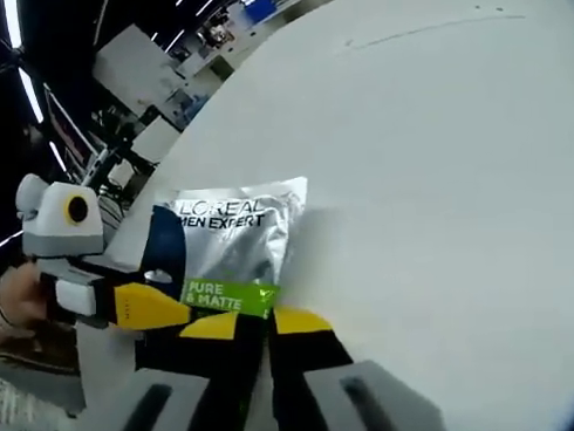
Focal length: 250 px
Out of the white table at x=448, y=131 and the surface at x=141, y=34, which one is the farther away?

surface at x=141, y=34

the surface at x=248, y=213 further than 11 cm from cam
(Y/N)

Y

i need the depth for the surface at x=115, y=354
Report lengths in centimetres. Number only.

19.7

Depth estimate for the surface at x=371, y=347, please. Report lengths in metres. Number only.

0.088

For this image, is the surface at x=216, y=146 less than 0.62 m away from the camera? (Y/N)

Y

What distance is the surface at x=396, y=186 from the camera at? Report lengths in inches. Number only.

4.9

